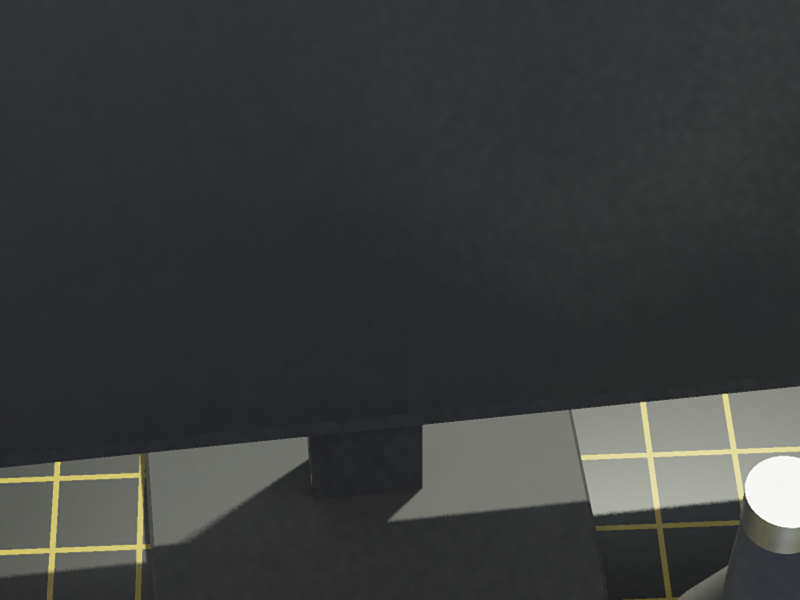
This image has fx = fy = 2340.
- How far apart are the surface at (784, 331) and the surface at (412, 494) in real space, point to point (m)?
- 0.208 metres
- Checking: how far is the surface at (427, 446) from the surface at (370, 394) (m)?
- 0.108 metres
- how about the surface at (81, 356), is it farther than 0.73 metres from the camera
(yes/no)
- Yes
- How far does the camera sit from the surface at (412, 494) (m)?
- 1.169 metres
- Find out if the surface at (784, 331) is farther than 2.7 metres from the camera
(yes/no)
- No
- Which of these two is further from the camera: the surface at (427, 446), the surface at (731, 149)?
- The surface at (427, 446)
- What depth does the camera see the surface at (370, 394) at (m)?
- 1.088 metres
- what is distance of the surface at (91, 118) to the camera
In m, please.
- 0.923 metres
